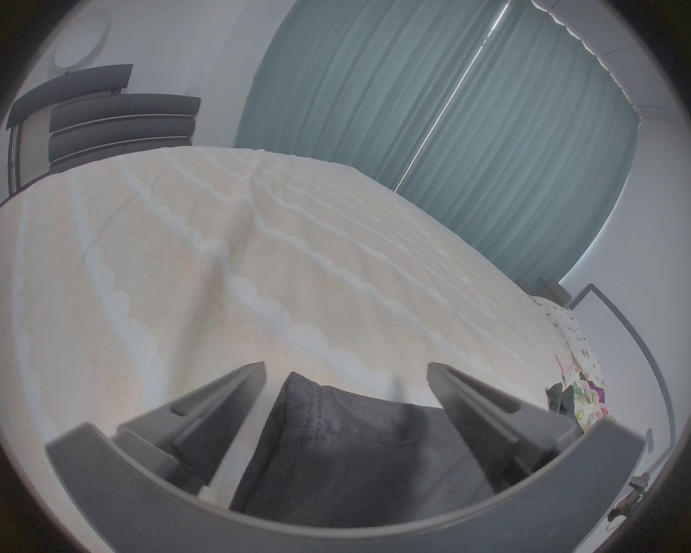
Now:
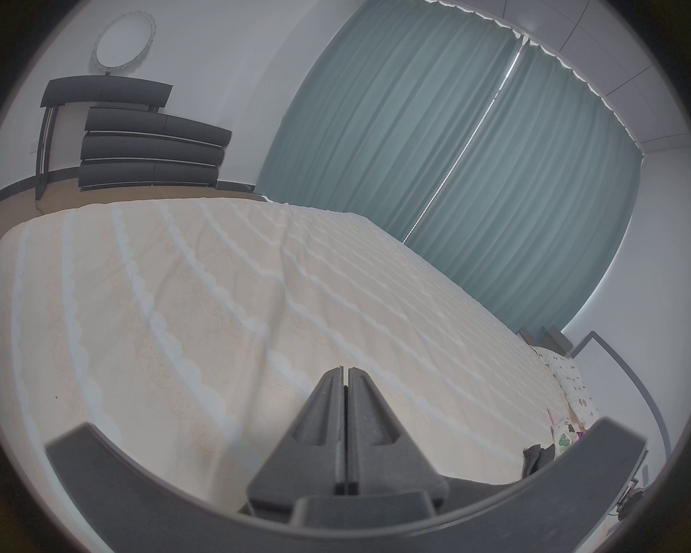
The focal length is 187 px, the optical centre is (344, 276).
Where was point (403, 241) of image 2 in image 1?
[394, 190]
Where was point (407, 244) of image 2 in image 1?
[399, 193]
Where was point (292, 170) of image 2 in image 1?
[269, 129]
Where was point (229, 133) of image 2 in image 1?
[198, 100]
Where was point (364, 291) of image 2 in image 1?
[355, 222]
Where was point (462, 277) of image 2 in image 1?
[457, 227]
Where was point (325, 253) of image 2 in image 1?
[307, 188]
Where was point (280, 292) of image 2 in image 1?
[248, 214]
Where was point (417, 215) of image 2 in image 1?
[407, 164]
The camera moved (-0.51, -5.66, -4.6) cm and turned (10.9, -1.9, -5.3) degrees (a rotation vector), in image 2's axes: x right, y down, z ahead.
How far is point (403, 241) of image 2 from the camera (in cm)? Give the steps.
In image 1: (394, 190)
Lens distortion: small
Corrected for the turn = (394, 190) rotated by (-10.9, 1.9, 5.3) degrees = (403, 234)
Shift in y = 234 - 241 = -7 px, too small to triangulate
Depth by eye ≈ 141.6 cm
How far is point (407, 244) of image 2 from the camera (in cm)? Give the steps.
In image 1: (399, 193)
Lens distortion: small
Corrected for the turn = (399, 193) rotated by (-10.9, 1.9, 5.3) degrees = (408, 237)
Shift in y = 237 - 244 = -7 px, too small to triangulate
Depth by eye ≈ 140.8 cm
